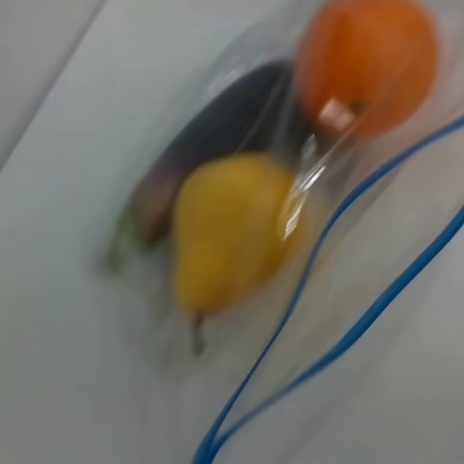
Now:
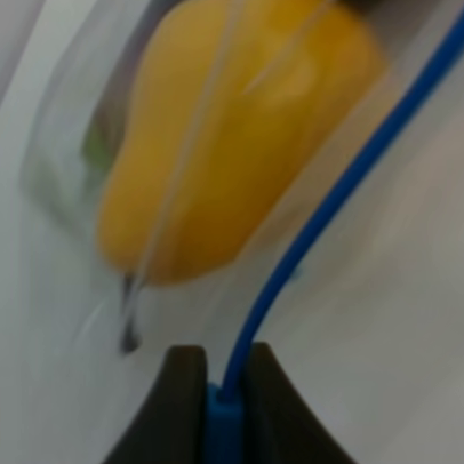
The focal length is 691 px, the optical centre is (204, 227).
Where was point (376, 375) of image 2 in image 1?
[300, 324]
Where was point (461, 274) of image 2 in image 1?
[337, 281]
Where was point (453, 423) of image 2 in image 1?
[334, 340]
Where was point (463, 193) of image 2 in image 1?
[338, 248]
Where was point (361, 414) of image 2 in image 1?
[293, 341]
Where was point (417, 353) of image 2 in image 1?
[319, 314]
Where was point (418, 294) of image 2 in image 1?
[319, 289]
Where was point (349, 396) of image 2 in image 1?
[287, 334]
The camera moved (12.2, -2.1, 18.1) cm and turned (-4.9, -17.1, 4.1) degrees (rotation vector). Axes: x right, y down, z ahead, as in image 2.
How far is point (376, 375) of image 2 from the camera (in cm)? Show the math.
Match in image 1: (300, 324)
Lens distortion: small
With the camera's turn undone = (300, 324) rotated by (4.9, 17.1, -4.1) degrees = (530, 255)
Parallax in x = 530 - 376 = 154 px
Pixels from centre = 530 - 204 = 326 px
Depth = (focal length × move right - pixels from centre × move ahead) / parallax = (691 × 12.2 - 326 × 18.1) / 154 = (8430.2 - 5900.6) / 154 = 2529.6 / 154 = 16.4 cm
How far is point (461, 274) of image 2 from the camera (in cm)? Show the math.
Match in image 1: (337, 281)
Lens distortion: small
With the camera's turn undone = (337, 281) rotated by (4.9, 17.1, -4.1) degrees = (572, 205)
Parallax in x = 572 - 461 = 111 px
Pixels from centre = 572 - 204 = 368 px
Depth = (focal length × move right - pixels from centre × move ahead) / parallax = (691 × 12.2 - 368 × 18.1) / 111 = (8430.2 - 6660.8) / 111 = 1769.4 / 111 = 15.9 cm
